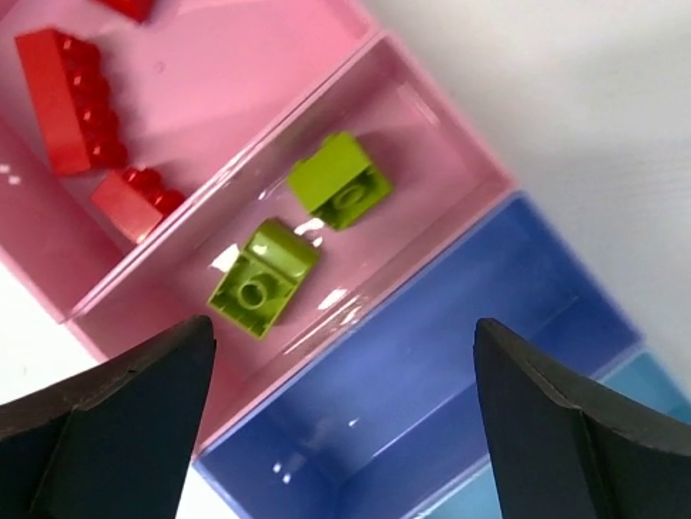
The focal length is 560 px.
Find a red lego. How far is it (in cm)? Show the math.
Pixel: (67, 84)
Endpoints: (52, 29), (91, 168)
Span in the image = √((91 − 52)² + (168 − 29)²) = 144 px
Physical span ≈ 6.1 cm
Distance from the camera = focal length × physical span ÷ span in the image = 560 × 6.1 ÷ 144 = 23.7 cm
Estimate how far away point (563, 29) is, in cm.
25.9
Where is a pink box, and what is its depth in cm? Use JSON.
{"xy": [257, 59], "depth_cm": 26.7}
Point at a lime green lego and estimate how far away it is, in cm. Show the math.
Pixel: (336, 184)
Endpoints: (305, 208), (368, 158)
Span in the image = √((368 − 305)² + (208 − 158)²) = 80 px
Physical span ≈ 3.2 cm
Distance from the camera = focal length × physical span ÷ span in the image = 560 × 3.2 ÷ 80 = 22.4 cm
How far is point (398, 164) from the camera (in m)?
0.270
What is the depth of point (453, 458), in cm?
23.3
